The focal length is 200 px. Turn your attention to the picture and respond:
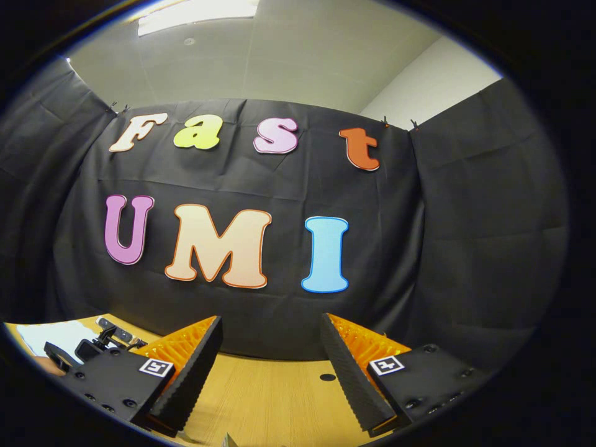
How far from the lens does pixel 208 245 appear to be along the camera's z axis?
630mm

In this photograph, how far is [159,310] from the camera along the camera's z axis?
0.539m

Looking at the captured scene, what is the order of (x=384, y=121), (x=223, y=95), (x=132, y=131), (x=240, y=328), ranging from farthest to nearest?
(x=223, y=95) → (x=384, y=121) → (x=132, y=131) → (x=240, y=328)

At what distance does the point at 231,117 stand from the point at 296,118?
315 millimetres

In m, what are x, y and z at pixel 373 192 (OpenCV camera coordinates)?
(0.329, -0.153, 0.809)

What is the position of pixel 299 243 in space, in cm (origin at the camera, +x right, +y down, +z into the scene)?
(0.6, 8.1, 69.8)

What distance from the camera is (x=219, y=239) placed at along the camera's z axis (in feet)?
2.112

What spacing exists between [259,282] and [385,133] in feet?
3.491

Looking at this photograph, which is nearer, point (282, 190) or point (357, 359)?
point (357, 359)

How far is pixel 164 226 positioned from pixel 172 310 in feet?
1.160

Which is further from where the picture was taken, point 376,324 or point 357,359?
point 376,324

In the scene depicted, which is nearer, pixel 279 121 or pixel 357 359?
pixel 357 359

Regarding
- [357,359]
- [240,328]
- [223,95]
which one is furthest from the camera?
[223,95]

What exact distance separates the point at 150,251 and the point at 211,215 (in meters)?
0.284

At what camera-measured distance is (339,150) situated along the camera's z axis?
834 millimetres

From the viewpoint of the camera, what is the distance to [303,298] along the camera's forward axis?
64.6 cm

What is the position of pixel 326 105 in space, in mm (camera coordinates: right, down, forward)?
(396, -1589, 1981)

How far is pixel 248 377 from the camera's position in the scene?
453mm

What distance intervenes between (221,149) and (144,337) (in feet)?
3.087

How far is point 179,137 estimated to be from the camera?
28.24 inches

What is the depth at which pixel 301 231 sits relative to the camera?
0.711 m

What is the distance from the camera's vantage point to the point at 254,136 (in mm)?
782

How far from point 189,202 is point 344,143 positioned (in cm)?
73.3
